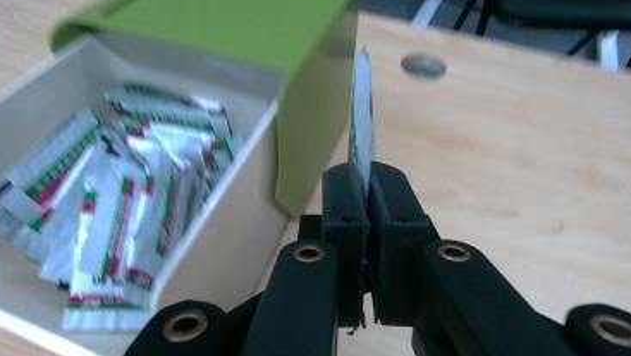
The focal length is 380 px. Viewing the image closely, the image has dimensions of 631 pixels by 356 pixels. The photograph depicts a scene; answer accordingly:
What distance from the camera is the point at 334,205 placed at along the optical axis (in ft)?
0.285

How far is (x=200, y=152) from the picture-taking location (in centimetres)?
22.2

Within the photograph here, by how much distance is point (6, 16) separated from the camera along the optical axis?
18.45 inches

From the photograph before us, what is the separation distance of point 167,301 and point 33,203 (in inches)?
4.70

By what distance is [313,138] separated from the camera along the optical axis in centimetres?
24.6

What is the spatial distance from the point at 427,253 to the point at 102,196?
7.11 inches

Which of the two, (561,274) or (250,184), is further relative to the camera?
(561,274)

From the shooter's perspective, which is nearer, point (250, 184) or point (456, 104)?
point (250, 184)

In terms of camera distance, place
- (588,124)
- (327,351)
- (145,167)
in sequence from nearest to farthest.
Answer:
1. (327,351)
2. (145,167)
3. (588,124)

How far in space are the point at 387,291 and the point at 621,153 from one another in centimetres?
35.5

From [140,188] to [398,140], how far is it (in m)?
0.217

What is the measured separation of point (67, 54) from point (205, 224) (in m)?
0.146

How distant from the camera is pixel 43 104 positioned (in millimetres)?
205

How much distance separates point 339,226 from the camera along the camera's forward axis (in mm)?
78

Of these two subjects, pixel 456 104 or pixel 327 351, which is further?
pixel 456 104

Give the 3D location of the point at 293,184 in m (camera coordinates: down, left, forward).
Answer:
(0.004, 0.013, 0.229)

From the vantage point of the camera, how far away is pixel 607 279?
0.249 meters

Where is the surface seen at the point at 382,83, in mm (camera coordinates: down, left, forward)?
(-98, -70, 385)

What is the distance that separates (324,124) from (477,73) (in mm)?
229

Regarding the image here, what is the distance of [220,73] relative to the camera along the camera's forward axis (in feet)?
0.709

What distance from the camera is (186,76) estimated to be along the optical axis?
0.754 feet

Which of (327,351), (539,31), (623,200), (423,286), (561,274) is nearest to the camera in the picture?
(327,351)

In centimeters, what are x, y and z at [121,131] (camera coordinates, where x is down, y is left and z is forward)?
(-2.9, 12.0, 23.2)
